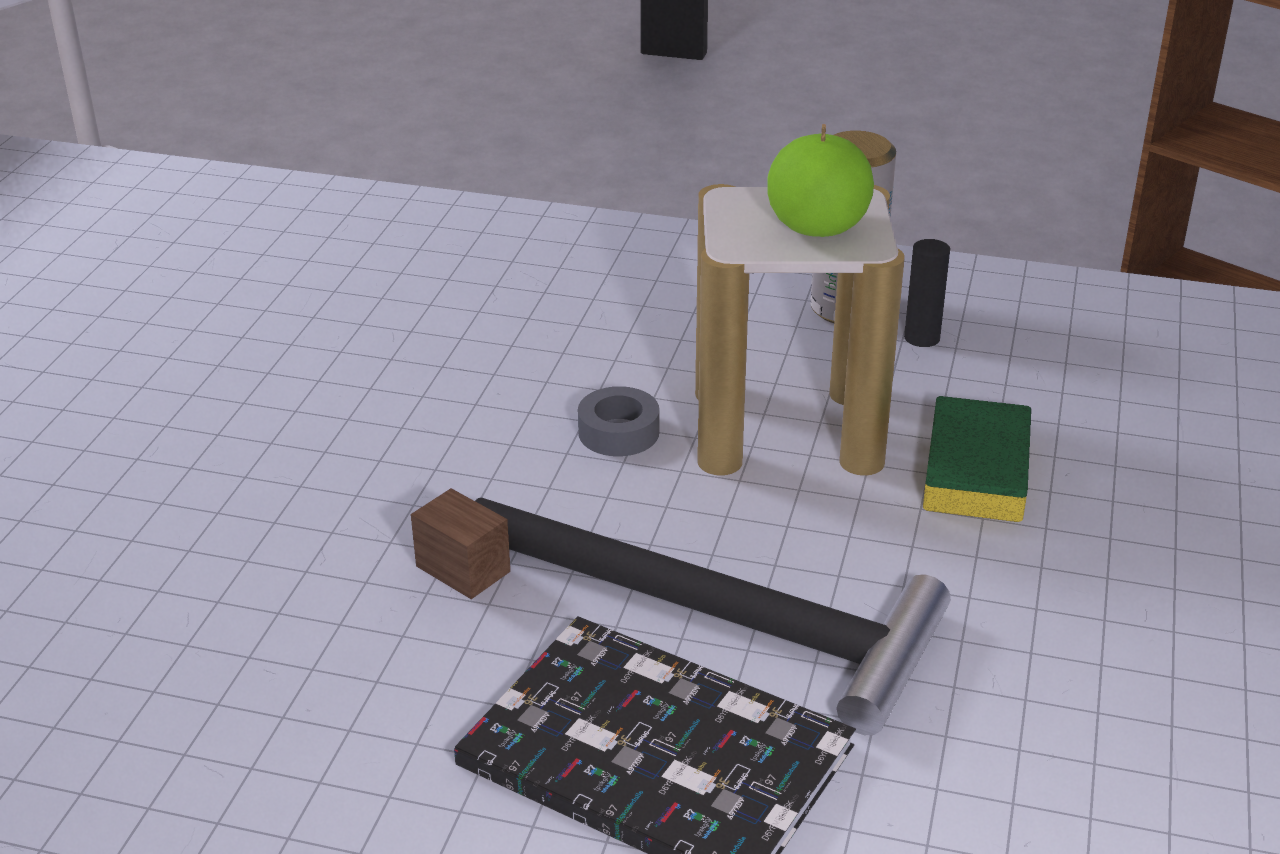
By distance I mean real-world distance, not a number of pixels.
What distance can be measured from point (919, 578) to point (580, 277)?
43.8 cm

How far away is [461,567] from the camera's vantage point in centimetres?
98.9

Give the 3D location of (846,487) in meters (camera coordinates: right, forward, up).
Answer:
(0.132, 1.085, -0.039)

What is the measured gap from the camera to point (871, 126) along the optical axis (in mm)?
3355

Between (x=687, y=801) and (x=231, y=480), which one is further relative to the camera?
(x=231, y=480)

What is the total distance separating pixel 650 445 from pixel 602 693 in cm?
24.5

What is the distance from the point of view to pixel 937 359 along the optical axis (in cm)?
120.7

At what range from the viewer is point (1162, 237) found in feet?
7.86

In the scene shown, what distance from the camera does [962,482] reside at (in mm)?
1046

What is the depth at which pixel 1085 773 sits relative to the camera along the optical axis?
88.4 centimetres

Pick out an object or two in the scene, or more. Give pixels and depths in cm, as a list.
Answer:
- hammer (756, 608): 95.9 cm

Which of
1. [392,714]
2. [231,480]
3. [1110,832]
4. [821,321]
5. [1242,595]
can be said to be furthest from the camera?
[821,321]

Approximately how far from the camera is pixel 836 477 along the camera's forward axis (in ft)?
3.59

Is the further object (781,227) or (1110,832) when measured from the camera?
(781,227)

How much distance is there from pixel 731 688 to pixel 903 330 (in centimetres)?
40.9

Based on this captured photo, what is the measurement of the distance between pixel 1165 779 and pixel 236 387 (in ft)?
2.17

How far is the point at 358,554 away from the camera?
3.388 ft

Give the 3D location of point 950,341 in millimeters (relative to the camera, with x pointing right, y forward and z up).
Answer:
(224, 1226, 62)
